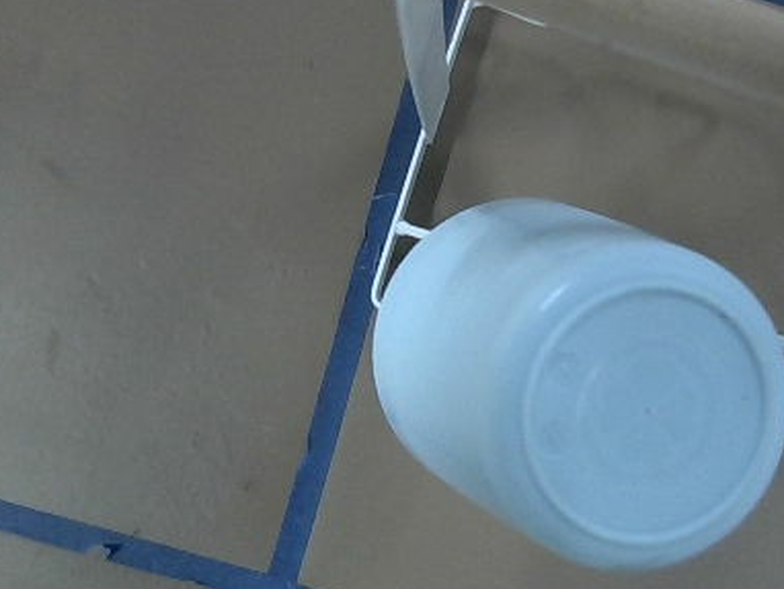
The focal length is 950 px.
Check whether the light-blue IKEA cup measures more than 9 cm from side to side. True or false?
false
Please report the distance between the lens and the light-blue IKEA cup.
about 16 cm
